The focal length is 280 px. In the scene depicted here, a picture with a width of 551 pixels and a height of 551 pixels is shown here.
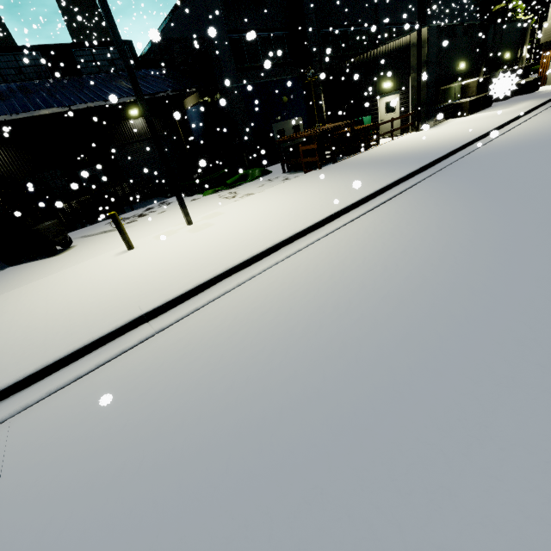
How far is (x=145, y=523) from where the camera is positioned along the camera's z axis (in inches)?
87.6

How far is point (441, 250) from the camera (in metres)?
4.83

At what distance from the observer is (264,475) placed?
2.33 metres

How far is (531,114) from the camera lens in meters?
14.0

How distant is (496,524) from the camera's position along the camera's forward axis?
178cm

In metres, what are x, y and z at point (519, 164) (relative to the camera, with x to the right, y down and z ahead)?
(7.00, -3.17, 7.90)

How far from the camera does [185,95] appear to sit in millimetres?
21188

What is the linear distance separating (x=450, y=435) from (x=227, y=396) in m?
2.17

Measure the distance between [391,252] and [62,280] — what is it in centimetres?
828

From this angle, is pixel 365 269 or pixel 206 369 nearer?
pixel 206 369

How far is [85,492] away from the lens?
256 centimetres

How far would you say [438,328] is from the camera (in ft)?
10.8

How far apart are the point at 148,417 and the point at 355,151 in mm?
15411

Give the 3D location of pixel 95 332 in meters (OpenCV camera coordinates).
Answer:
(-2.92, 0.93, 4.49)

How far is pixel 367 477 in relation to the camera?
7.07ft

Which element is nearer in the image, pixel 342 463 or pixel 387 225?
pixel 342 463

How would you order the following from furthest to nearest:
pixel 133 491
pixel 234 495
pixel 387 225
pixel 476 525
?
pixel 387 225, pixel 133 491, pixel 234 495, pixel 476 525

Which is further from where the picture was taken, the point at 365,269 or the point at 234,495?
the point at 365,269

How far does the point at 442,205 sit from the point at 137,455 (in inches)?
294

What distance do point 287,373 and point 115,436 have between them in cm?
200

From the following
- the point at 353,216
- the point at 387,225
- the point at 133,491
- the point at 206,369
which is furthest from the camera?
the point at 353,216

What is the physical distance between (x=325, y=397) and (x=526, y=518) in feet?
5.12

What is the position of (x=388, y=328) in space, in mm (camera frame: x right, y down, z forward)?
(1429, 669, 3479)
